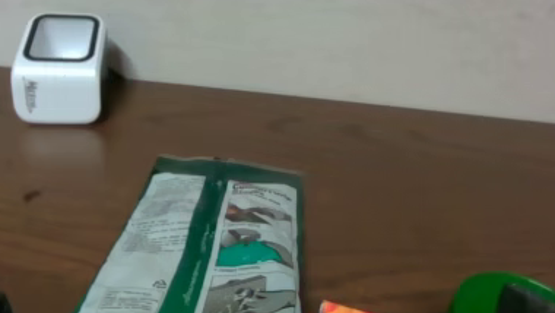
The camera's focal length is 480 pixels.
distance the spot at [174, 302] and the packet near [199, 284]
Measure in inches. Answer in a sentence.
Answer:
The distance of the spot at [174, 302] from the packet near [199, 284] is about 0.8 inches.
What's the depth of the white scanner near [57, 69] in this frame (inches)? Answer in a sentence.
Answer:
In camera coordinates, the white scanner near [57, 69] has a depth of 18.5 inches.
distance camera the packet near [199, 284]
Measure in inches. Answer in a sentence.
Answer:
In this image, the depth of the packet near [199, 284] is roughly 11.1 inches.
